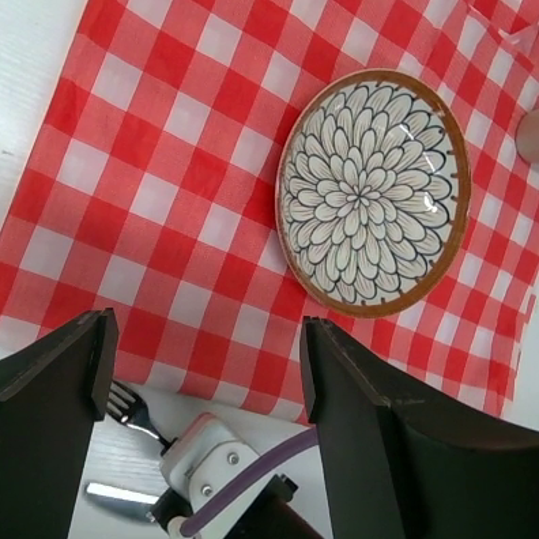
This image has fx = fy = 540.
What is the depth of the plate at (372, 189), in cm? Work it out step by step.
Real size ~ 20.2 cm
Opposite edges: (356, 315), (389, 71)
Size in pixels = sqrt((389 - 356)**2 + (315 - 71)**2) = 246 px
Depth = focal length * real size / size in pixels = 540 * 20.2 / 246 = 44.3 cm
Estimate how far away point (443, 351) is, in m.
0.544
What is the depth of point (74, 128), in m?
0.364
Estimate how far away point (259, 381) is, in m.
0.440
